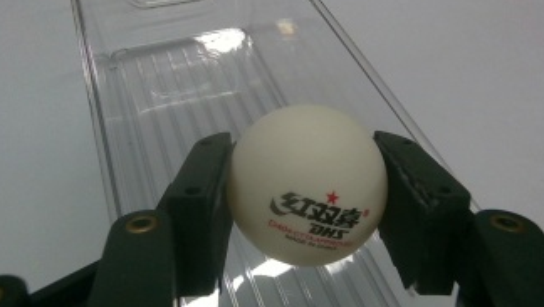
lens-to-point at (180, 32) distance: 24.3 cm
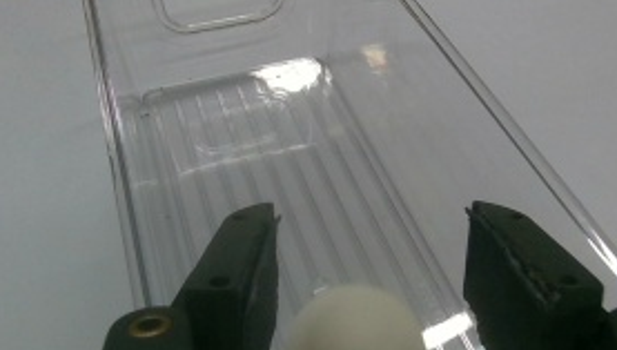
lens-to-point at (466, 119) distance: 23.1 cm
